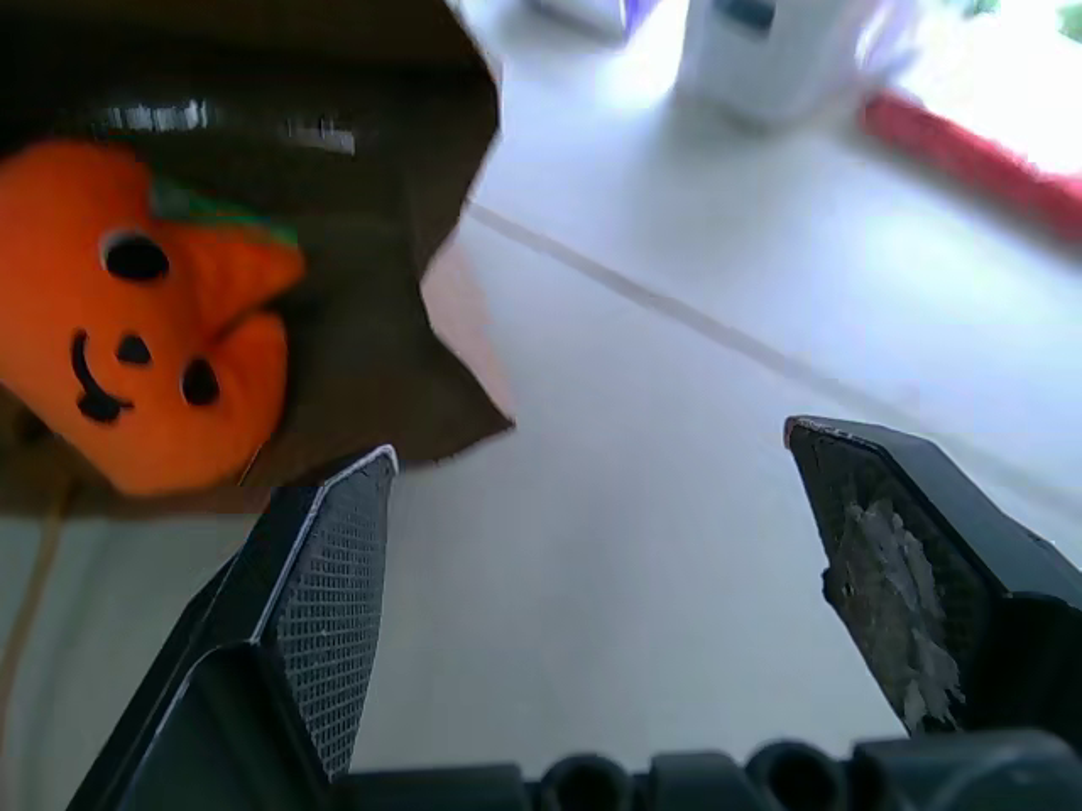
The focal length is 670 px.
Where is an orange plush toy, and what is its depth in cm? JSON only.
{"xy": [141, 350], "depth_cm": 16.8}
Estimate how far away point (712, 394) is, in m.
0.262
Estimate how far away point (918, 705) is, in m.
0.070
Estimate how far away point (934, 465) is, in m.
0.073
